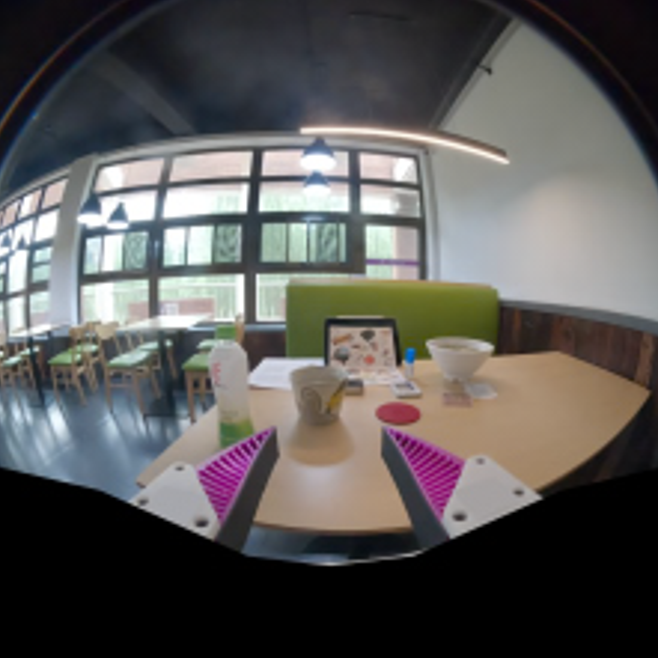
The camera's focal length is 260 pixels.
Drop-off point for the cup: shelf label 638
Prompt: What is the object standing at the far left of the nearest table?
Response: It is a white and green bottle.

Prompt: Is the point at (361, 343) farther from the camera than the long ceiling lamp at (400, 135)?
Response: Nope

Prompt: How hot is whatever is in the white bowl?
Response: I can't tell its temperature from a photo.

Prompt: What depth does the camera see the small red round coaster at (400, 412) at (cm)? A rough figure will do. Say it as you would aloud.
Response: Forty-nine centimetres

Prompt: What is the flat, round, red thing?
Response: It looks like a coaster.

Prompt: Checking: how far is the long ceiling lamp at (400, 135) from the pale cup at (317, 397) (cm)? A rough figure will do. Say it as you would aloud.
Response: One hundred thirty-three centimetres

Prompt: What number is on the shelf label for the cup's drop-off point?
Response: 638

